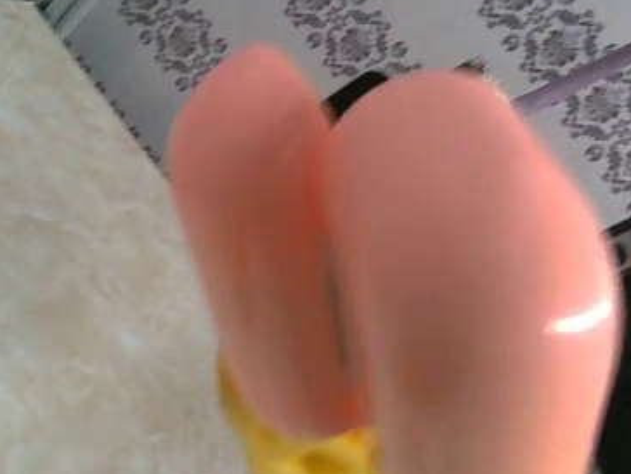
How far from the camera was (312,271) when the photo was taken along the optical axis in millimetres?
75

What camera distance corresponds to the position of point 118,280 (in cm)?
49.8

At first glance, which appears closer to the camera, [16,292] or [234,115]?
[234,115]

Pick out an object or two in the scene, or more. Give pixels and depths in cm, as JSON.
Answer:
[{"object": "case", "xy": [451, 308], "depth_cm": 5.9}]

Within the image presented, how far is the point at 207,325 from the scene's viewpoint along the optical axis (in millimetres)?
549

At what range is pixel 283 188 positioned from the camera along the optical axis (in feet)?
0.23

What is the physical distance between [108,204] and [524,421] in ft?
1.72

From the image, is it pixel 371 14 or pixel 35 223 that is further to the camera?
pixel 371 14

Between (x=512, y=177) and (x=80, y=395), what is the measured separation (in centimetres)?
38.8

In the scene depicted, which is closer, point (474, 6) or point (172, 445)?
point (172, 445)

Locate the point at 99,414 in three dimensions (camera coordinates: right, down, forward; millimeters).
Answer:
(-130, 107, 404)

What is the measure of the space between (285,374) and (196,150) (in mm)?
28

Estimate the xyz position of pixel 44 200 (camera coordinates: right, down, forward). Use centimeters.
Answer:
(-19.3, -2.5, 48.9)

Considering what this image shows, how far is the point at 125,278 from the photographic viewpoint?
0.51 meters

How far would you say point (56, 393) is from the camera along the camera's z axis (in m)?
0.39

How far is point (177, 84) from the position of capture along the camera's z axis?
0.70 metres

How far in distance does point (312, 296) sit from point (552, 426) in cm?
2.9

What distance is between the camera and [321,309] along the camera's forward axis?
7.7 cm
